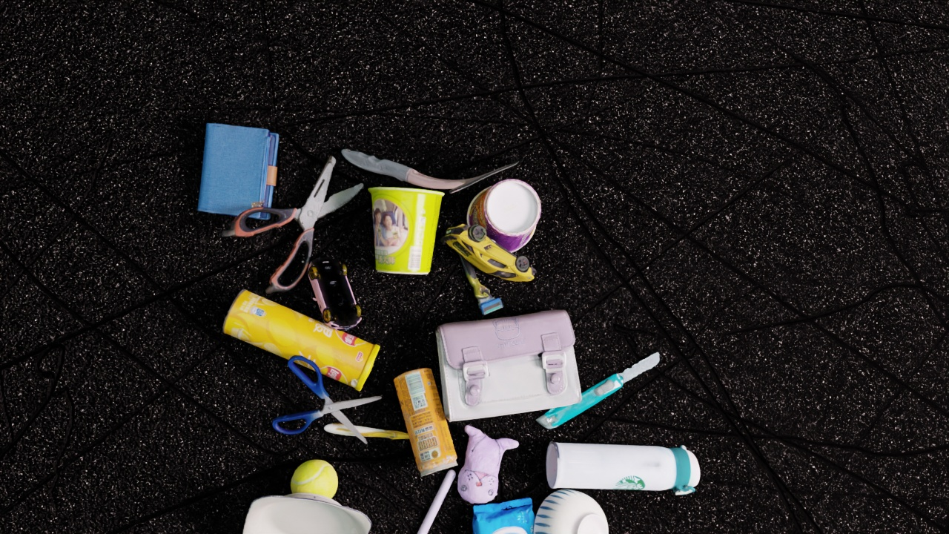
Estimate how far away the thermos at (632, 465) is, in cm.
102.2
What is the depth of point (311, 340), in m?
0.943
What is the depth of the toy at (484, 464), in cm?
100.9
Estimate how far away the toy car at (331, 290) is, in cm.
99.4
